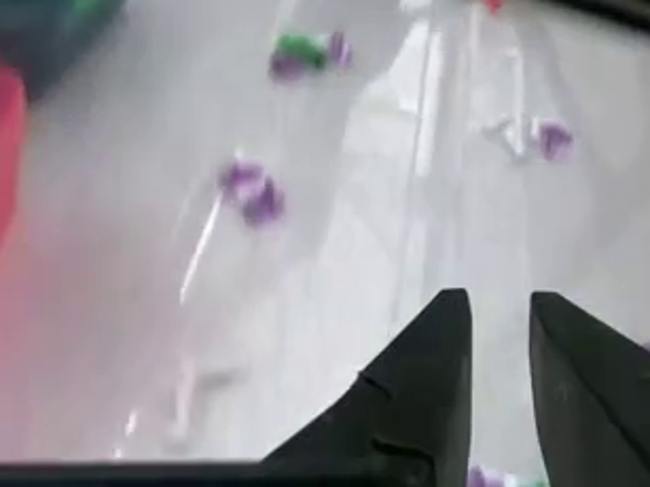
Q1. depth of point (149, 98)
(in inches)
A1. ~16.3 in

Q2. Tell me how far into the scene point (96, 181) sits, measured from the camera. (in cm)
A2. ~37.0 cm

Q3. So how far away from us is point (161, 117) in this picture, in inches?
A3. ~16.0 in

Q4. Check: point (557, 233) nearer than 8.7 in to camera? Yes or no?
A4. no

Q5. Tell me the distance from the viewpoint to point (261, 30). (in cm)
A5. ~47.6 cm

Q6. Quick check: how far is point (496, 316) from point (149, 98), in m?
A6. ~0.234 m

